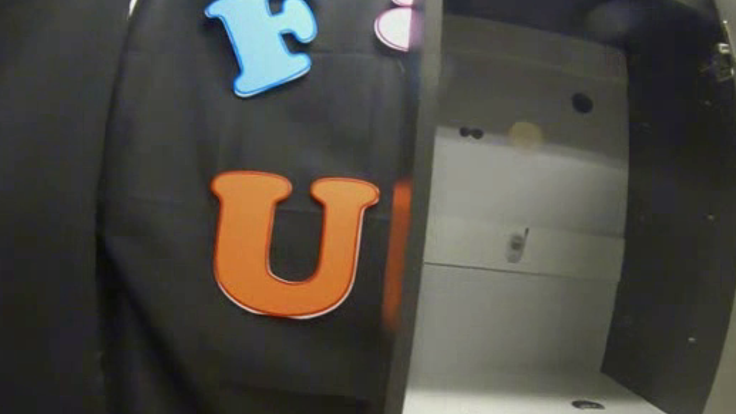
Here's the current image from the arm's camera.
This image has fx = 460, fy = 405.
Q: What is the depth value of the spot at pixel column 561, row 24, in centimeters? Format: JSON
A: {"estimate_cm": 63.2}
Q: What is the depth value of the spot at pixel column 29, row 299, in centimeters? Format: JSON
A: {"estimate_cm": 65.3}
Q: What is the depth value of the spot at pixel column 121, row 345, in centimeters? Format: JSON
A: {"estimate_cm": 85.2}
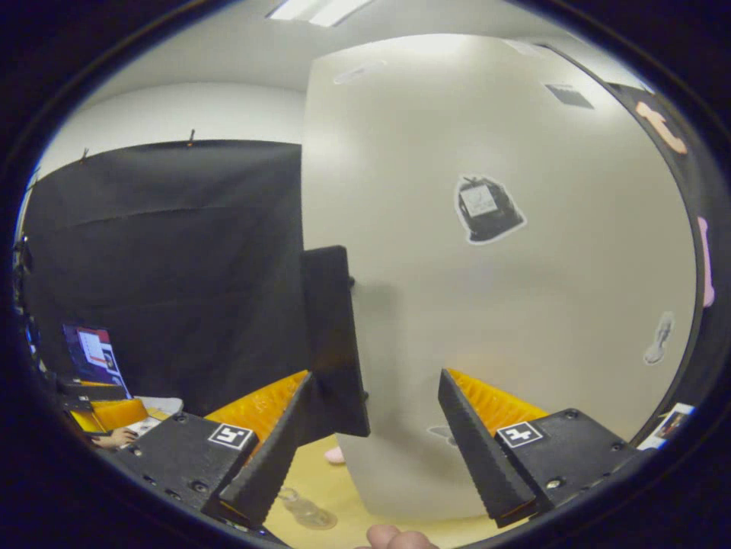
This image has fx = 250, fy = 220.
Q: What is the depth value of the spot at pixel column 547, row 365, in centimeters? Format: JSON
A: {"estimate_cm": 9.6}
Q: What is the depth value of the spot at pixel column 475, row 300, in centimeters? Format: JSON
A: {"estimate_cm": 12.7}
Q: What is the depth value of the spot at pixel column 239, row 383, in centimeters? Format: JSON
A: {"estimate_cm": 48.6}
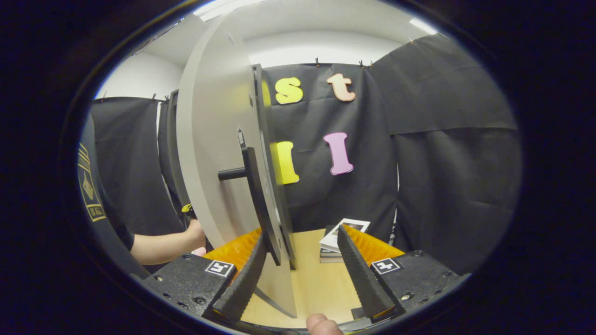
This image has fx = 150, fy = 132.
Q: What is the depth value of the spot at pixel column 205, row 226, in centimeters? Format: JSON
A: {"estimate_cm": 10.2}
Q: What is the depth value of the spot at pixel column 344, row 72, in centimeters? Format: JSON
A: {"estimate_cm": 83.5}
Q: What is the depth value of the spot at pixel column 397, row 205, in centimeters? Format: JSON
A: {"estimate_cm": 91.8}
